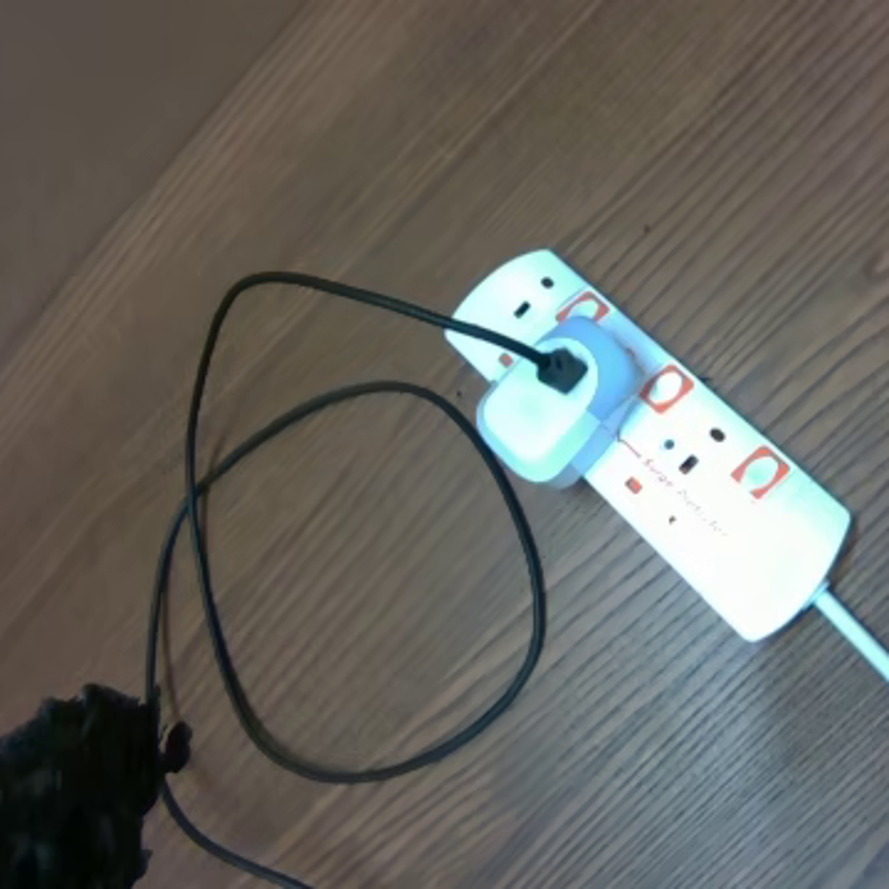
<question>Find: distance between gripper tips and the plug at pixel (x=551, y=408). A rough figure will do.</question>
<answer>24 cm</answer>
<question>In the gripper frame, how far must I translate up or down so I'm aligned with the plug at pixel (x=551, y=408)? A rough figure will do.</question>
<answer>down by 5 cm</answer>
